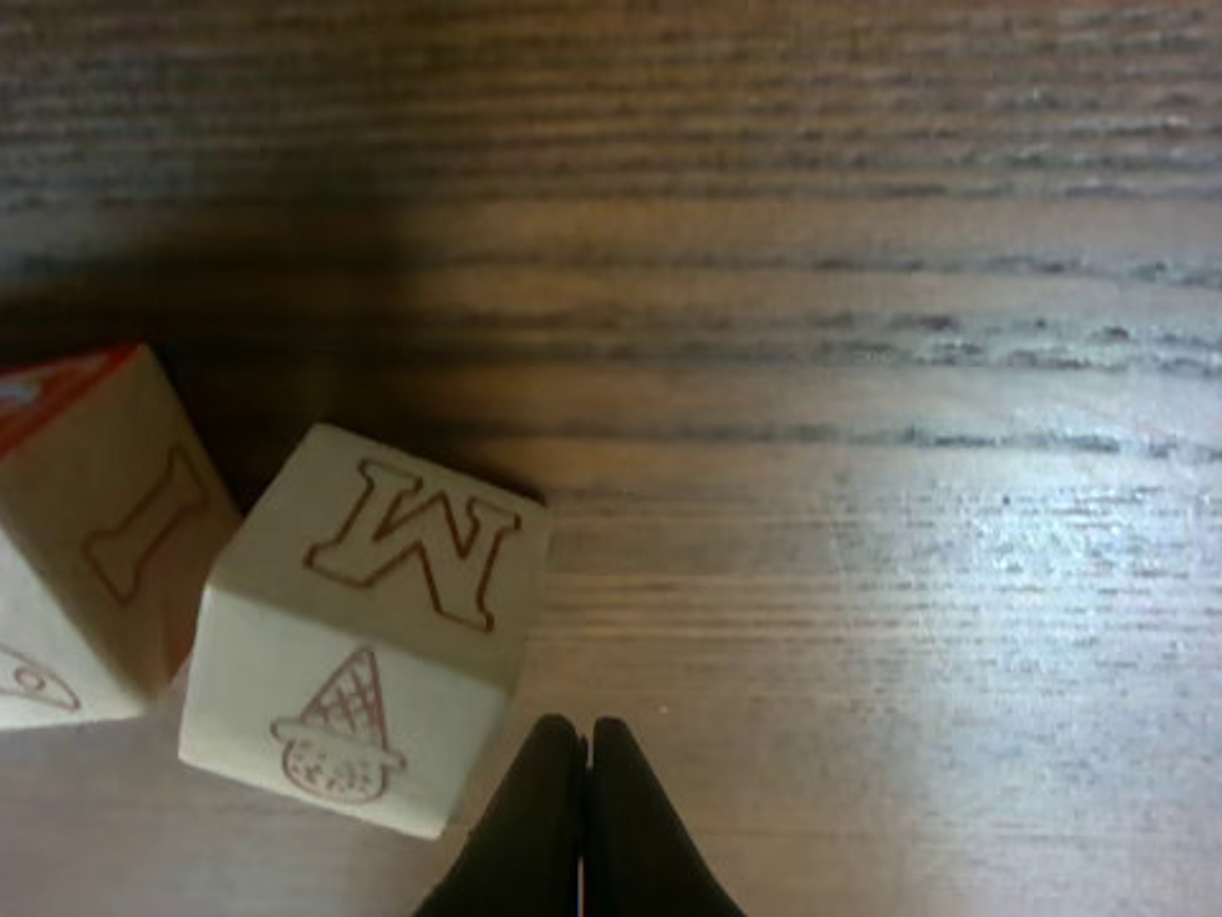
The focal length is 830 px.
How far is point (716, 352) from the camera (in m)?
0.091
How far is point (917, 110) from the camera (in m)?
0.076
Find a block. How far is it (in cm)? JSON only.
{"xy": [372, 587], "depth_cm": 8.3}
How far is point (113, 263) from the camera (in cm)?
9.2
